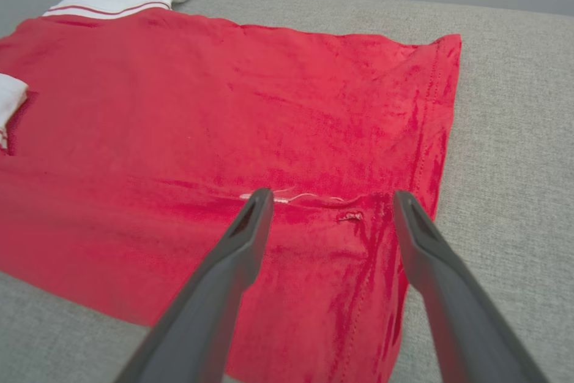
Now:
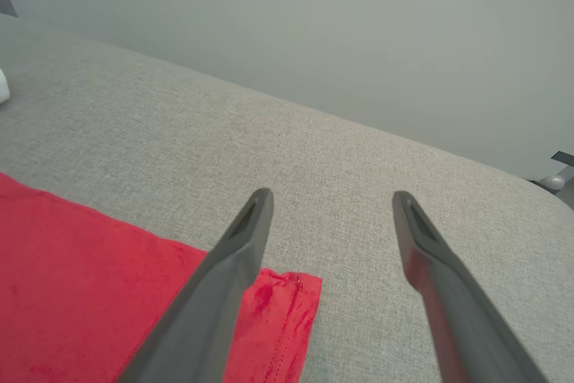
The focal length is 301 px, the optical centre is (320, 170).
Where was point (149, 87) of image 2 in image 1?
[272, 5]
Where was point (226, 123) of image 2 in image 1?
[350, 19]
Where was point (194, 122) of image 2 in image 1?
[322, 22]
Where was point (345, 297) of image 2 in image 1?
[522, 144]
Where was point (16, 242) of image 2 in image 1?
[206, 121]
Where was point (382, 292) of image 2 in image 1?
[565, 139]
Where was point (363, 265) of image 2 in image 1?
[534, 116]
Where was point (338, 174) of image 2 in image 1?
[480, 44]
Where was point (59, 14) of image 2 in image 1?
out of view
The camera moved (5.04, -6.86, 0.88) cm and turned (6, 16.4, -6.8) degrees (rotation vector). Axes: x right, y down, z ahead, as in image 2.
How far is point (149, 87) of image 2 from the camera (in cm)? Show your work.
Match in image 1: (272, 5)
Lens distortion: small
With the camera's turn undone = (272, 5) rotated by (-6, -16.4, 6.8) degrees = (202, 23)
Parallax in y = 23 - 87 = -64 px
Pixels from centre = 23 - 170 = -147 px
Depth = (focal length × move down - pixels from centre × move ahead) / parallax = (301 × (-6.86) - (-147) × 0.88) / (-64) = (-2064.86 - (-129.36)) / (-64) = -1935.5 / (-64) = 30.2 cm
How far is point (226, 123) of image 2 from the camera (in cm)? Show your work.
Match in image 1: (350, 19)
Lens distortion: small
With the camera's turn undone = (350, 19) rotated by (-6, -16.4, 6.8) degrees = (279, 55)
Parallax in y = 55 - 123 = -68 px
Pixels from centre = 55 - 170 = -115 px
Depth = (focal length × move down - pixels from centre × move ahead) / parallax = (301 × (-6.86) - (-115) × 0.88) / (-68) = (-2064.86 - (-101.2)) / (-68) = -1963.66 / (-68) = 28.9 cm
